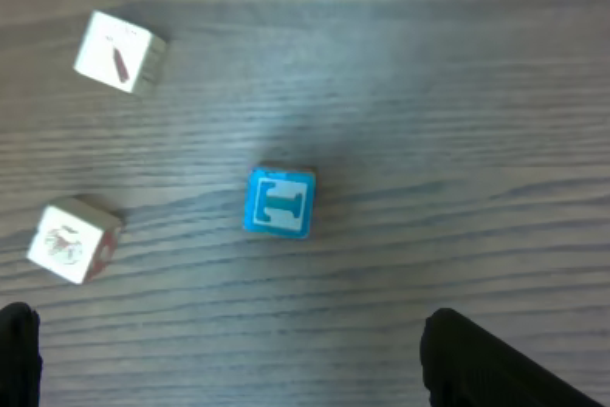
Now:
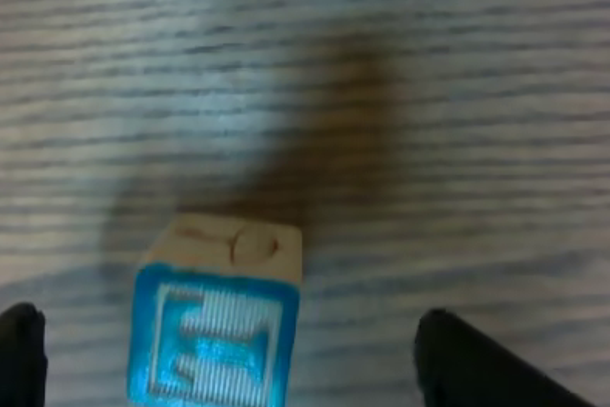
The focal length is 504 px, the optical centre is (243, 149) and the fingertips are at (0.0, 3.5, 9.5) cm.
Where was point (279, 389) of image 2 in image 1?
[304, 222]
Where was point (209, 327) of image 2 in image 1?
[277, 195]
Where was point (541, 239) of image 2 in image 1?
[424, 175]
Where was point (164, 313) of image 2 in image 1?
[260, 189]
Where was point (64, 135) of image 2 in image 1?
[206, 129]
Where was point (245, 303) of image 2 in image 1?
[292, 185]
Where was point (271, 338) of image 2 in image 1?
[302, 199]
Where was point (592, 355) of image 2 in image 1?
[451, 231]
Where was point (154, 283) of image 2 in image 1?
[257, 177]
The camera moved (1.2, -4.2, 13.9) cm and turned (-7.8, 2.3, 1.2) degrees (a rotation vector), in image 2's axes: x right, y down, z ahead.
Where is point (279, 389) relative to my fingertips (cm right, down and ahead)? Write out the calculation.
Same point in image 1: (304, 222)
Lens distortion: small
With the camera's turn undone = (304, 222) rotated by (7.8, -2.3, -1.2) degrees = (284, 152)
Shift in y = 152 - 389 = -237 px
Pixels from centre = 152 - 149 = 3 px
Depth = (focal length · move down - pixels from centre · move ahead) / shift = (504 · (-4.2) - 3 · 13.9) / (-237) = (-2116.8 - 41.7) / (-237) = -2158.5 / (-237) = 9.1 cm
Right of the camera = (x - centre x) · depth / focal length = (279 - 243) · 9.1 / 504 = 0.6 cm
Down from the camera = (y - centre y) · depth / focal length = (389 - 149) · 9.1 / 504 = 4.3 cm
Offset = (right, down, depth) - fingertips = (0.6, 4.3, 9.1) - (0.0, 3.5, 9.5) = (0.6, 0.8, -0.4) cm
Between the fingers? yes
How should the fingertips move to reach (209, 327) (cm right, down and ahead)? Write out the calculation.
Same point in image 1: (277, 195)
Lens distortion: small
With the camera's turn undone = (277, 195) rotated by (7.8, -2.3, -1.2) degrees = (257, 126)
Shift in y = 126 - 327 = -201 px
Pixels from centre = 126 - 149 = -23 px
Depth = (focal length · move down - pixels from centre · move ahead) / shift = (504 · (-4.2) - (-23) · 13.9) / (-201) = (-2116.8 - (-319.7)) / (-201) = -1797.1 / (-201) = 8.9 cm
Right of the camera = (x - centre x) · depth / focal length = (209 - 243) · 8.9 / 504 = -0.6 cm
Down from the camera = (y - centre y) · depth / focal length = (327 - 149) · 8.9 / 504 = 3.1 cm
Offset = (right, down, depth) - fingertips = (-0.6, 3.1, 8.9) - (0.0, 3.5, 9.5) = (-0.6, -0.4, -0.6) cm
Between the fingers? yes
